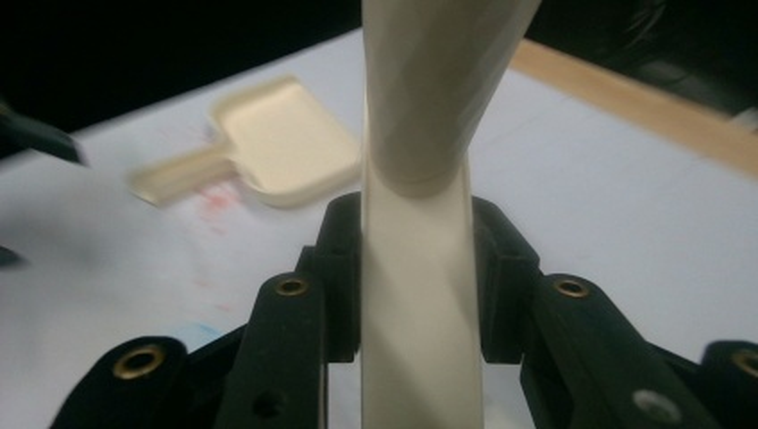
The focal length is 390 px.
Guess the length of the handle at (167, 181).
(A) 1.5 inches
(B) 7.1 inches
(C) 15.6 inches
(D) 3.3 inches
(D)
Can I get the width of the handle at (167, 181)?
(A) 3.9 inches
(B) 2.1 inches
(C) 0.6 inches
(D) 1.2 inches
(D)
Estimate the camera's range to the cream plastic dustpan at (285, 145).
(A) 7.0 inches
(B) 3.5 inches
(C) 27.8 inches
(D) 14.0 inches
(D)
